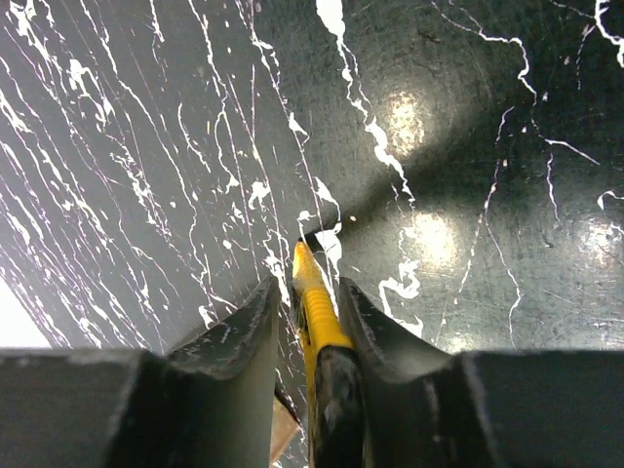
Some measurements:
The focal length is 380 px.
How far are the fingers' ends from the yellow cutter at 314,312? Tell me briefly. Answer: The distance separating the yellow cutter at 314,312 from the fingertips is 2.0 centimeters.
